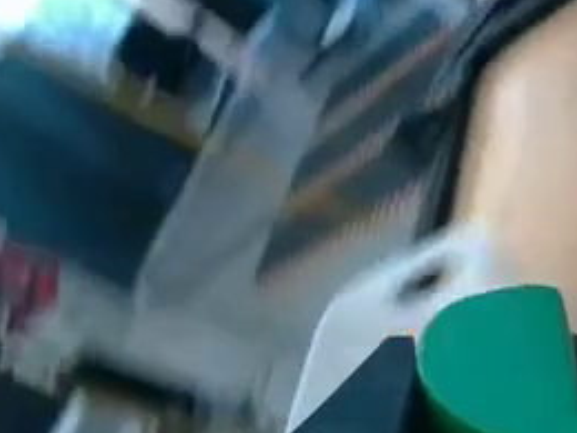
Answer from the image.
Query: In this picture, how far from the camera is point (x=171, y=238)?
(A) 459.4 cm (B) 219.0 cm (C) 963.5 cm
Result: A
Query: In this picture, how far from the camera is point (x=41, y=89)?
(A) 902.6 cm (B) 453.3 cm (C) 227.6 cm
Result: B
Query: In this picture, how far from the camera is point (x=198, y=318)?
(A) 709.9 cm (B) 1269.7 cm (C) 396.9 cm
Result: C
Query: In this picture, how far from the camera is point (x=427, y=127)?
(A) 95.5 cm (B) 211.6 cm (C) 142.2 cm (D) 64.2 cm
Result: D
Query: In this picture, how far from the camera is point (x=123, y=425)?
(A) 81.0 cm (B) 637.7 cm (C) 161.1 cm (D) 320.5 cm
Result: D
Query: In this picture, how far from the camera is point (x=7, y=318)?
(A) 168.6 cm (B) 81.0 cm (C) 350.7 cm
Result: C
